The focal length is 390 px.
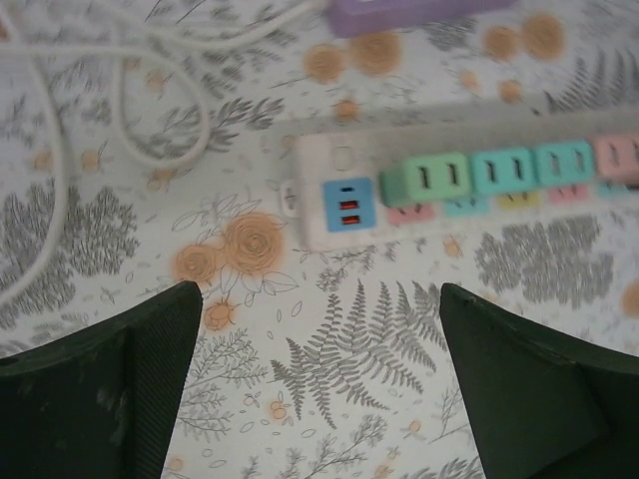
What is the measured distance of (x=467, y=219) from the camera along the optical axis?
0.276 m

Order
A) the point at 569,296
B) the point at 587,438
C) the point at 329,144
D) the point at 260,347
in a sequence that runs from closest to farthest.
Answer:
1. the point at 587,438
2. the point at 329,144
3. the point at 260,347
4. the point at 569,296

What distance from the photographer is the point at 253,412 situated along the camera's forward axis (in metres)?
0.280

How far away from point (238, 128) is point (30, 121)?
134mm

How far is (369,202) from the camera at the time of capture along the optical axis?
26.3 centimetres

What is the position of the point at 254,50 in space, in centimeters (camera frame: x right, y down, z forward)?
(-4.4, -13.7, 27.9)

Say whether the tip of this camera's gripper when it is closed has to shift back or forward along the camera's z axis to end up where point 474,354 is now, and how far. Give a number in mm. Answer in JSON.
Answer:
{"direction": "back", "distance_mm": 35}

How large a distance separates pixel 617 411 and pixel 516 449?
0.038 m

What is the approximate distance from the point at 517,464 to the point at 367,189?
0.194m

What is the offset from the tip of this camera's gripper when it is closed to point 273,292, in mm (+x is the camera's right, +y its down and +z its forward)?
(-32, 19, 133)

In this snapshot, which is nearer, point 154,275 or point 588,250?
point 154,275

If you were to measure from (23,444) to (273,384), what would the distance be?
9.09 inches

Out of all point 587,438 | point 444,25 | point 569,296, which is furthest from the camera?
point 569,296

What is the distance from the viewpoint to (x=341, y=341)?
0.291m

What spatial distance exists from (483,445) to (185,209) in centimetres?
22.8

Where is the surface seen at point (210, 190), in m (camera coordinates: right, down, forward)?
(-0.074, -0.035, 0.274)

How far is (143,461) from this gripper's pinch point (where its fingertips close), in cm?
7.7

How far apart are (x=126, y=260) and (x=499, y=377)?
0.796 ft

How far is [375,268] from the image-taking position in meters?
0.296

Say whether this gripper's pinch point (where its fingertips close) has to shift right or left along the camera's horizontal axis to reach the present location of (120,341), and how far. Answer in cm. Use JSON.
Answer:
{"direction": "left", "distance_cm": 4.6}

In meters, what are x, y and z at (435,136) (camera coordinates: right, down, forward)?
(0.085, -0.074, 0.277)

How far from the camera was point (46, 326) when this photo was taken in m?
0.256

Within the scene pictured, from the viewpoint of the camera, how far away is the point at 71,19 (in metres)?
0.258

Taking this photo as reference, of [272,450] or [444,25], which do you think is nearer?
[272,450]

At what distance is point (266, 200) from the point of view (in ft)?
0.923

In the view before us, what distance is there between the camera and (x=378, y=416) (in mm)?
297
